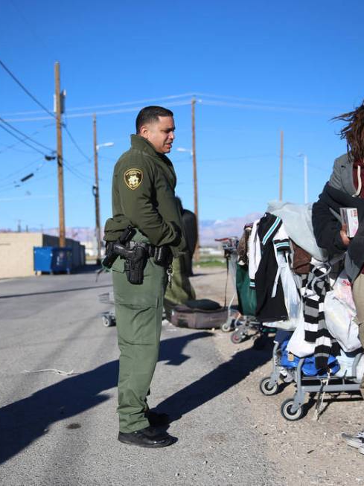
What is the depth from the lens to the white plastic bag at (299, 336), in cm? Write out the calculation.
Edge pixels: (303, 318), (302, 357)
True span across the line of sight ≈ 29.7 cm
Span in pixels = sqrt((303 - 302)^2 + (357 - 318)^2) = 39 px
Focal length ≈ 520 px
Distance from the camera = focal length * true span / span in pixels = 520 * 29.7 / 39 = 396.0 cm
